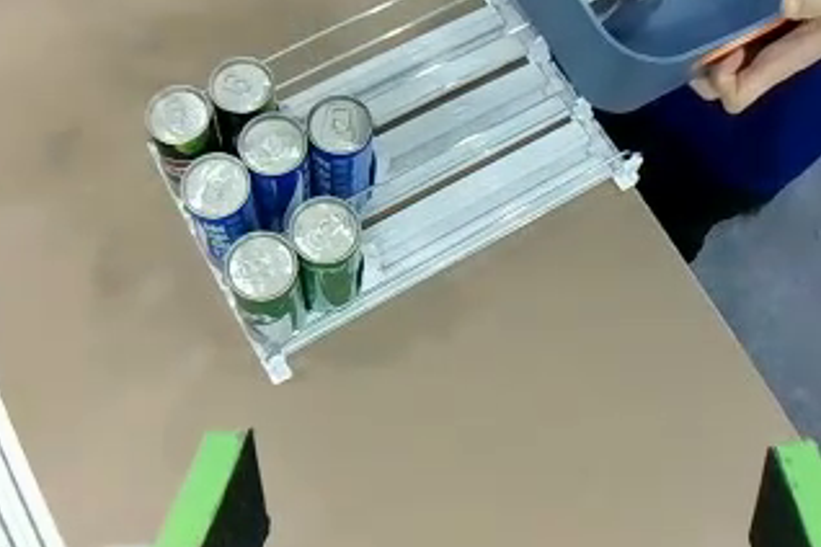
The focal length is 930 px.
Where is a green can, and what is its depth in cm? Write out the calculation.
Pixel: (326, 230)
Opposite edges: (297, 260), (360, 245)
Size in pixels = √((360 − 297)² + (260 − 245)²) = 65 px
True size ≈ 4.6 cm
Depth = focal length × true size ÷ size in pixels = 930 × 4.6 ÷ 65 = 65.8 cm
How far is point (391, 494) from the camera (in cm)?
72.4
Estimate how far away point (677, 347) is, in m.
0.80
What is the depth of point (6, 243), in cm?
76.0
